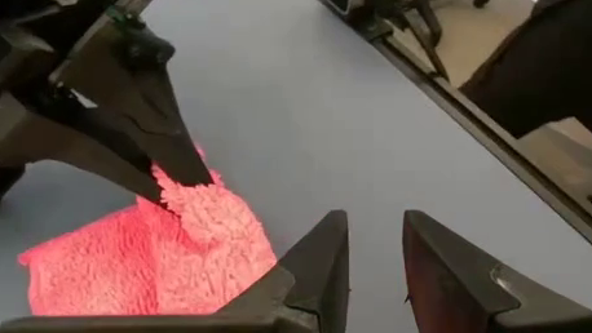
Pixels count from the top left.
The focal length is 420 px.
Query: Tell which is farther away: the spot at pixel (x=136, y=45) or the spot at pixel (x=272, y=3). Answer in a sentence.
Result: I think the spot at pixel (x=272, y=3).
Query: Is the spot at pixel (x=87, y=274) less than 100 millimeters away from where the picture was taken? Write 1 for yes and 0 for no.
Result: 0
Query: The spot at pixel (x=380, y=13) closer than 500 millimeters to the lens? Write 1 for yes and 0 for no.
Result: 1
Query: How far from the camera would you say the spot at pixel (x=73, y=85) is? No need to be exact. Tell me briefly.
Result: About 173 millimeters from the camera.
